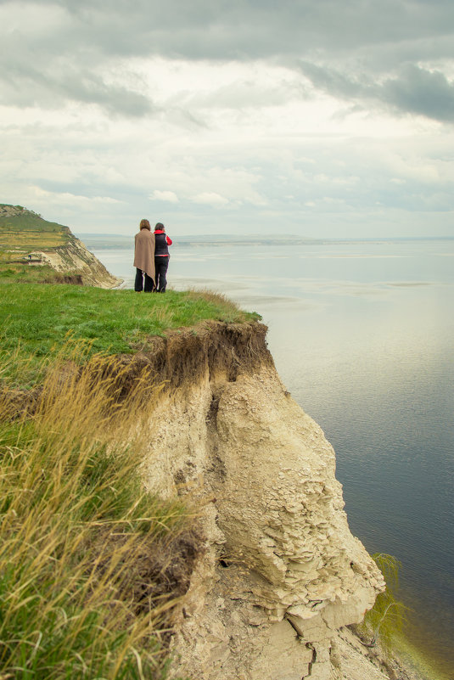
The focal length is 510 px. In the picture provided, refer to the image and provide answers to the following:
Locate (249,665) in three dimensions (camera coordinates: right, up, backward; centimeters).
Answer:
(37, -540, -849)

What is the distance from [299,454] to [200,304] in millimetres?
5026

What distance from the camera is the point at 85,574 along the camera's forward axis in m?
3.77

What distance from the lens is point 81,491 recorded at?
14.4ft

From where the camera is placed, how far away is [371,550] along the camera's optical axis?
611 inches

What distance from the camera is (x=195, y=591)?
7.82 m

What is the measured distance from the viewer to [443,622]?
42.9 ft

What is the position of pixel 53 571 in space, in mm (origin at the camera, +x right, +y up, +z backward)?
(-1172, -1560, -3453)

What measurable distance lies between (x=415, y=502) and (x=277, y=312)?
35531 mm

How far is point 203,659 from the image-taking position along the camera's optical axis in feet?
24.3

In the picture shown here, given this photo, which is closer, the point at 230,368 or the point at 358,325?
the point at 230,368

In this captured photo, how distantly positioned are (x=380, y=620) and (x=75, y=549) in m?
11.3

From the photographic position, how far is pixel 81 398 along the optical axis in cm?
569

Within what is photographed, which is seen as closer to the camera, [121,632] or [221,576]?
[121,632]

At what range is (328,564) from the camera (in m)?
9.73

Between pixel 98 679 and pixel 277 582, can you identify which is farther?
pixel 277 582

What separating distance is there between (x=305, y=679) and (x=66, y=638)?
777 centimetres

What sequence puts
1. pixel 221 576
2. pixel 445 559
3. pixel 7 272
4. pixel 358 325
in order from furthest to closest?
1. pixel 358 325
2. pixel 7 272
3. pixel 445 559
4. pixel 221 576

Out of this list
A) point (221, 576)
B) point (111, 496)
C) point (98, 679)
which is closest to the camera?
point (98, 679)

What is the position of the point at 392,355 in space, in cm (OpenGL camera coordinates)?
(1203, -111, -3728)

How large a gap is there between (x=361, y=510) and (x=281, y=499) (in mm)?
9286

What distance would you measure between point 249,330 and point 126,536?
9.21 metres

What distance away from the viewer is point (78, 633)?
3137 millimetres
